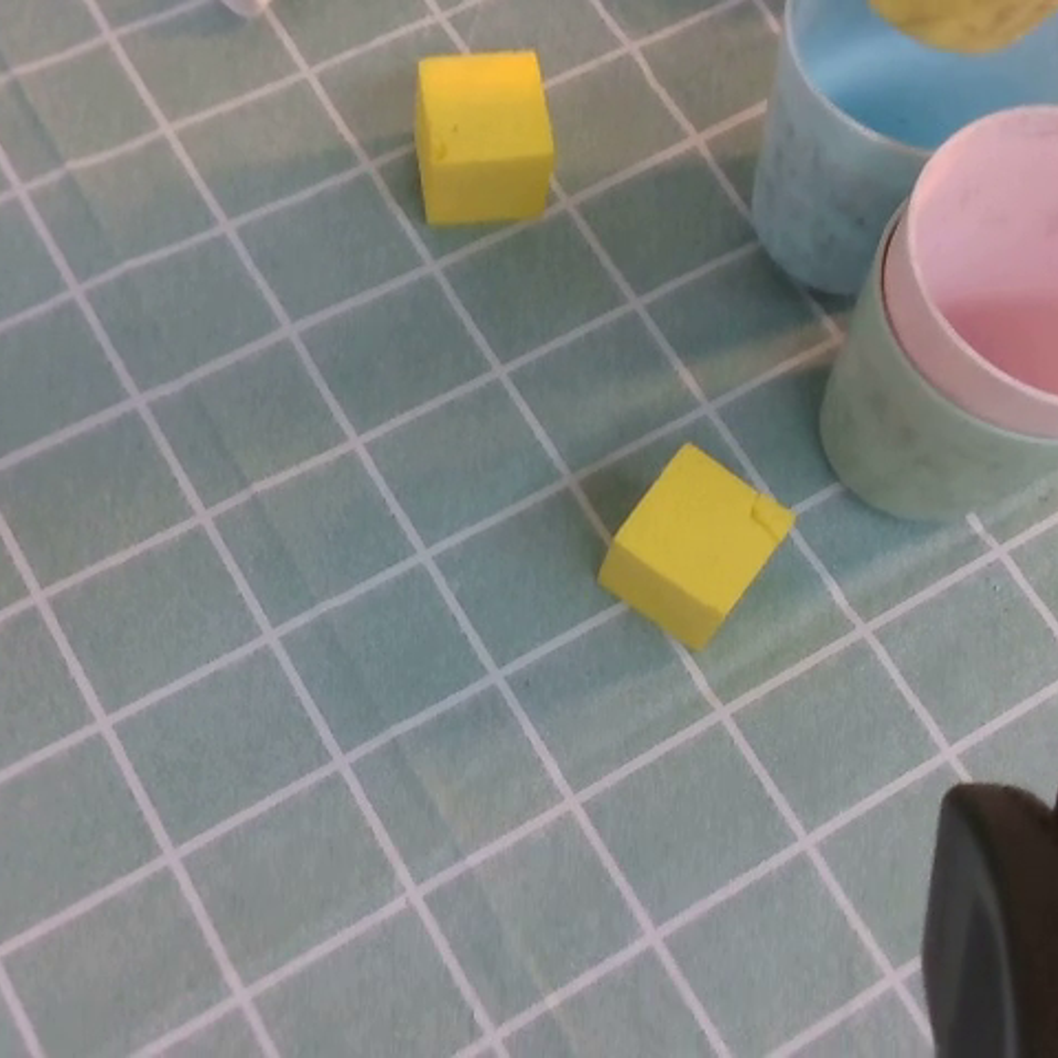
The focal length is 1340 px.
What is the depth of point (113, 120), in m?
0.413
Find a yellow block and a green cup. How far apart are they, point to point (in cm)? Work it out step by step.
Yellow block: at (697, 545), depth ≈ 34.0 cm
Green cup: at (931, 444), depth ≈ 32.5 cm
Difference across the image ≈ 6.0 cm
Depth difference = 34.0 - 32.5 = 1.5 cm
Distance = √(difference across the image² + depth difference²) = √(6.0² + 1.5²) = 6.2 cm
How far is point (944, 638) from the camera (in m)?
0.375
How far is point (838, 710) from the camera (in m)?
0.366
